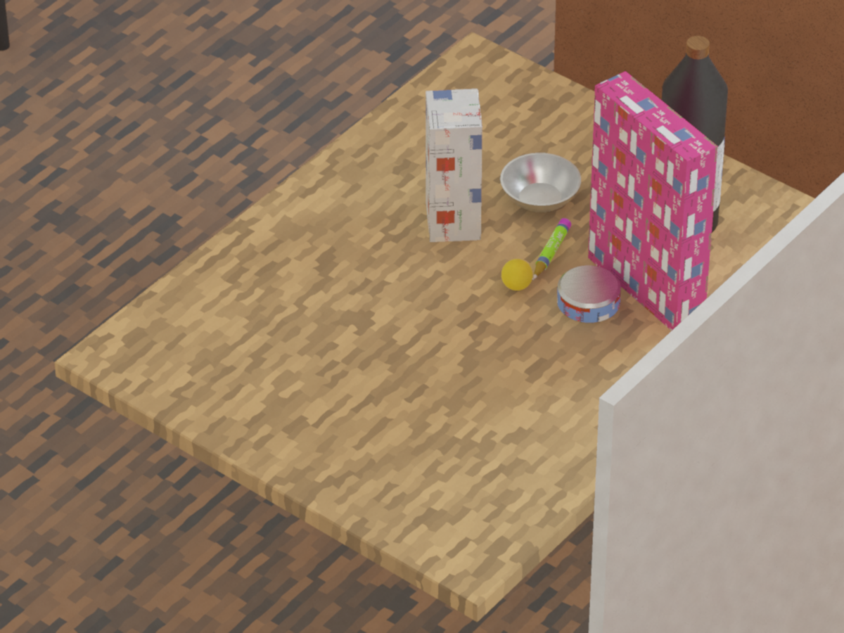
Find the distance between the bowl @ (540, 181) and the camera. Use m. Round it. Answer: approx. 4.9 m
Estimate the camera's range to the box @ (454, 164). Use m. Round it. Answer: approx. 4.7 m
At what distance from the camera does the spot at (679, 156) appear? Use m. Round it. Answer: approx. 4.5 m
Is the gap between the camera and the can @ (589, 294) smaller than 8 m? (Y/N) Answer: Y
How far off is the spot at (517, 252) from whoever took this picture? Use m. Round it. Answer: approx. 4.8 m
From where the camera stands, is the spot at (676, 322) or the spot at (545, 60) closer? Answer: the spot at (676, 322)
